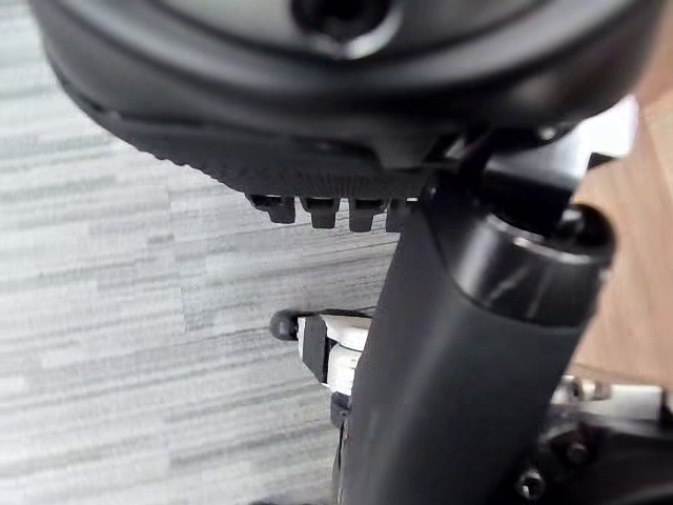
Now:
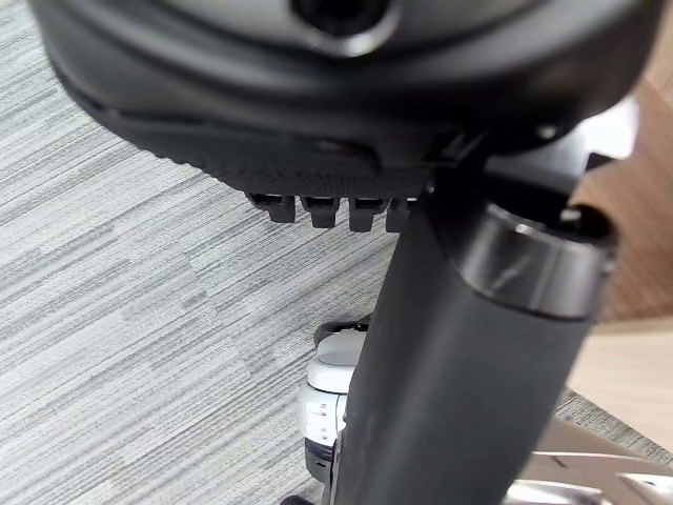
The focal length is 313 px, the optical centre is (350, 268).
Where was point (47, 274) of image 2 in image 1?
[36, 164]
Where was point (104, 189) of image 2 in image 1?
hidden
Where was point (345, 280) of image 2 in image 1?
[308, 276]
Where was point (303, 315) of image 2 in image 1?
[256, 293]
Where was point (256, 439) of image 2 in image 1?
[166, 391]
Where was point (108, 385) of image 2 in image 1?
[51, 289]
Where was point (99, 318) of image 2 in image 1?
[66, 223]
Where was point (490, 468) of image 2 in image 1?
on the gripper
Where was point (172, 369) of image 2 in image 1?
[115, 297]
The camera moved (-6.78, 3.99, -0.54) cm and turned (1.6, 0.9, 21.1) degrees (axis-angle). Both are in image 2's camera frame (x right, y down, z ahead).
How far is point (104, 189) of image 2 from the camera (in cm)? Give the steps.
Same point in image 1: hidden, so can't triangulate
Estimated depth ≈ 64.5 cm
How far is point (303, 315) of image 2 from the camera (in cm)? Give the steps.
Same point in image 1: (256, 293)
Lens distortion: small
With the camera's turn undone = (256, 293) rotated by (-1.6, -0.9, -21.1) degrees = (267, 335)
Parallax in x = 267 − 303 = -36 px
Pixels from centre = 267 − 350 = -83 px
Depth = (focal length × move right − pixels from centre × move ahead) / parallax = (313 × (-6.78) − (-83) × (-0.54)) / (-36) = (-2122.14 − 44.82) / (-36) = -2166.96 / (-36) = 60.2 cm
